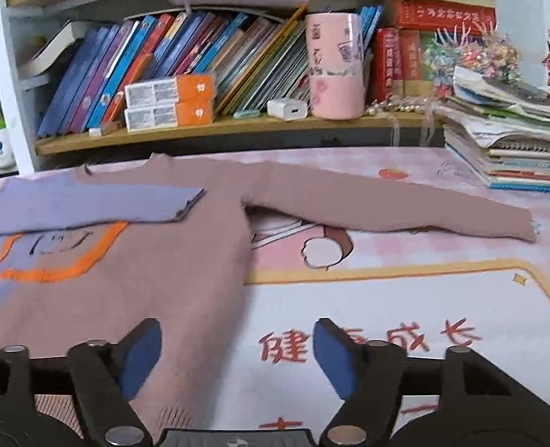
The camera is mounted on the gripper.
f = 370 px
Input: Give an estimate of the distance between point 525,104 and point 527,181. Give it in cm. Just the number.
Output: 9.4
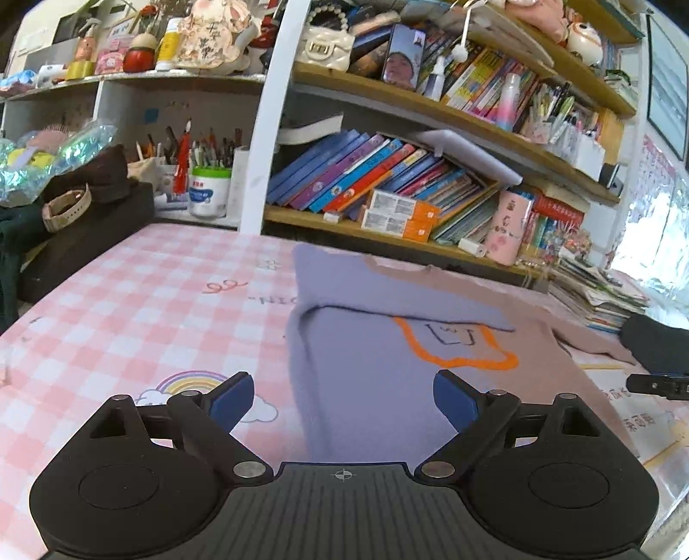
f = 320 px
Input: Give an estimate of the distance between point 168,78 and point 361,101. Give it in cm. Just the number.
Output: 41.8
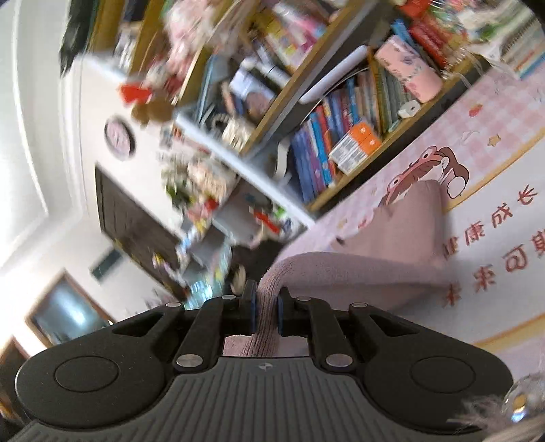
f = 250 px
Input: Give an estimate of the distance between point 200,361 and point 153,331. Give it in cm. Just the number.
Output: 2.1
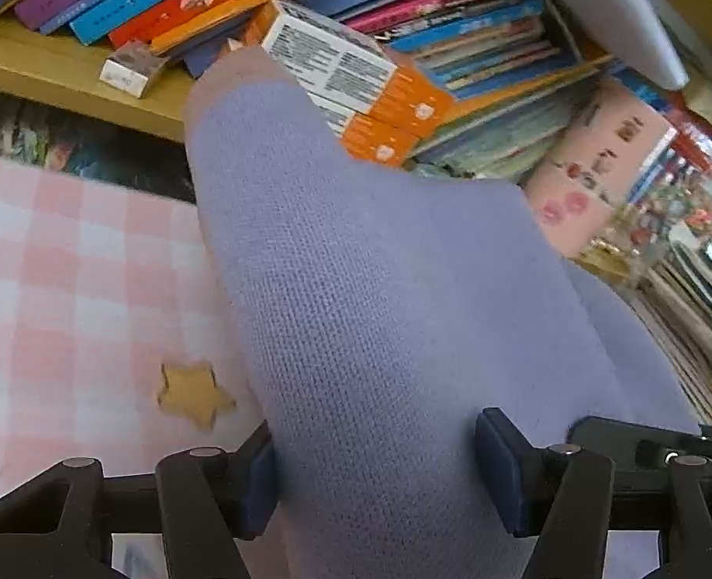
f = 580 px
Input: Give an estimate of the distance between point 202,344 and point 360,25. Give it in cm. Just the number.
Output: 25.0
